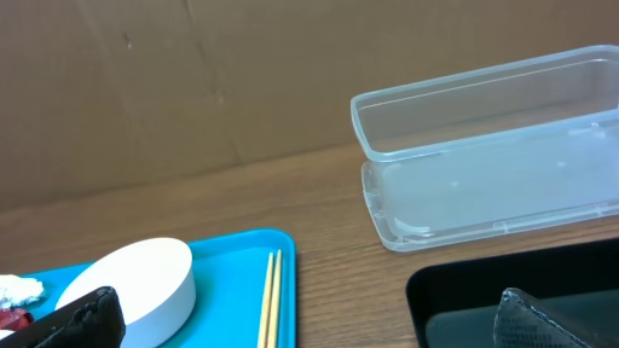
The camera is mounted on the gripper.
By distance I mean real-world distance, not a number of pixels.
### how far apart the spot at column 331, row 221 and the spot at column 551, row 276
22.3 cm

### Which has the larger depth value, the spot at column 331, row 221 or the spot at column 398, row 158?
The spot at column 331, row 221

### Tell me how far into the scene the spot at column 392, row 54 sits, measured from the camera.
56.6 cm

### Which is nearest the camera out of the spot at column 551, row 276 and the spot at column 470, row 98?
The spot at column 551, row 276

